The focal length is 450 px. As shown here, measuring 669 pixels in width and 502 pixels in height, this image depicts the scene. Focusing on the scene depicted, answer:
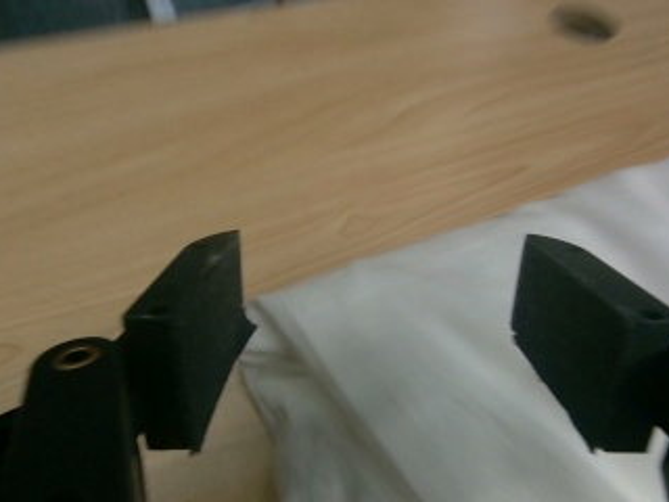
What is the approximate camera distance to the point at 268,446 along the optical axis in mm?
154

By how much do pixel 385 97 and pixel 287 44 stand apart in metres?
0.072

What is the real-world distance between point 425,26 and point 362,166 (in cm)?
13.6

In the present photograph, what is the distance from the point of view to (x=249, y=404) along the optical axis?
0.161m

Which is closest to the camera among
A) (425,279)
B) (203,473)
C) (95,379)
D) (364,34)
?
(95,379)

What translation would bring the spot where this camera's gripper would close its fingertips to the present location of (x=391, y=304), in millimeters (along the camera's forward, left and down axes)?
(74, -12, 15)

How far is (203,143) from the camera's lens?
227 mm

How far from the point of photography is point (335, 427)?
0.159m

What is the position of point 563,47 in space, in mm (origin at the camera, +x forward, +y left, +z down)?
(296, -151, -135)

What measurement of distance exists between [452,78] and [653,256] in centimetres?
14.4

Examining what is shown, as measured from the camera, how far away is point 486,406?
0.548 ft

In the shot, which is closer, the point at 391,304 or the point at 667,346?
the point at 667,346

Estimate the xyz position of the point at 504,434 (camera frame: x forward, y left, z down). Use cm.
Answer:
(16.2, -6.2, 6.6)

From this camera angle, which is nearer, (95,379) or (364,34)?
(95,379)

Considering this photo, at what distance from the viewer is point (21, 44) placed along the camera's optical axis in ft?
0.851

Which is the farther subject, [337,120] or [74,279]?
[337,120]

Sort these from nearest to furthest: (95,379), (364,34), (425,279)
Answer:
(95,379) → (425,279) → (364,34)

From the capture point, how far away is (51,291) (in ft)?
0.584

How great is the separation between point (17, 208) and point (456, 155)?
0.683ft

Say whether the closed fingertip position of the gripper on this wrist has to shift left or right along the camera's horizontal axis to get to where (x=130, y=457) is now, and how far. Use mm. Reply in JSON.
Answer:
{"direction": "left", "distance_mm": 35}

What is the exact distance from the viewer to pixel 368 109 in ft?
0.814

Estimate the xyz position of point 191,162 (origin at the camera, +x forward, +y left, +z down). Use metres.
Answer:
(0.219, 0.069, -0.043)

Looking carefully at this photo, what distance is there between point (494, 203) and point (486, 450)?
113mm

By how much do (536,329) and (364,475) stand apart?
91 mm

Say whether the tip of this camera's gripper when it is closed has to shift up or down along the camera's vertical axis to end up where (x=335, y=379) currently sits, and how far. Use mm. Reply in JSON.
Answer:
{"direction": "down", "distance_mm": 41}

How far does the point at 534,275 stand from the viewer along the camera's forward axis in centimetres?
9.1

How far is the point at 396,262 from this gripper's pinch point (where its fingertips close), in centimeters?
8.6
